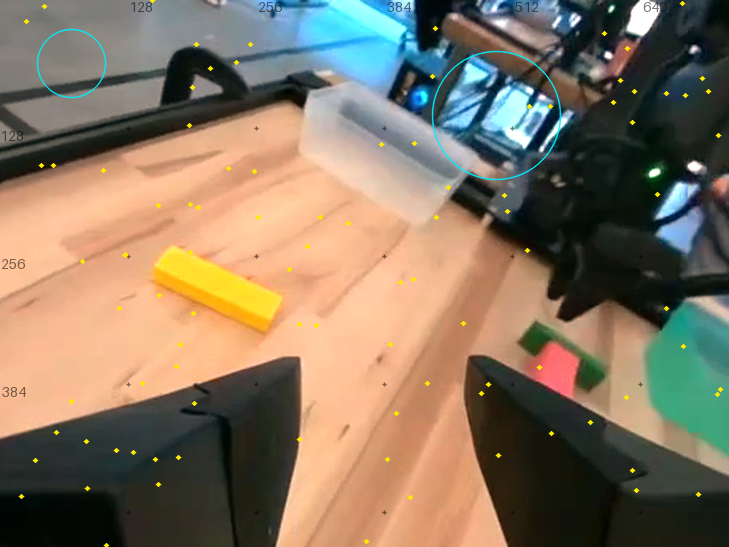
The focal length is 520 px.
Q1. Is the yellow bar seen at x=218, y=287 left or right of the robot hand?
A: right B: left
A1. B

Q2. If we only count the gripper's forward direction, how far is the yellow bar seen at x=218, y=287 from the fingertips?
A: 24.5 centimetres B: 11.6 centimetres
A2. A

